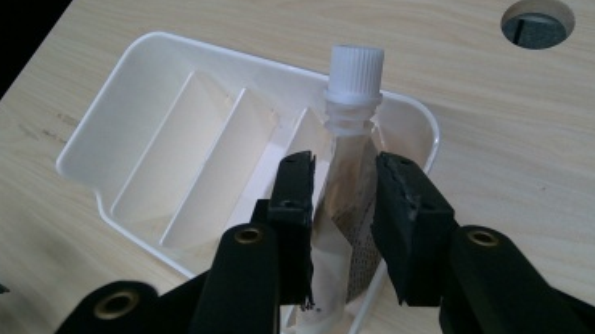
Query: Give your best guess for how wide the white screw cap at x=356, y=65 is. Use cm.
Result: 1.3
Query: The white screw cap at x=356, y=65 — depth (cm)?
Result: 8.8
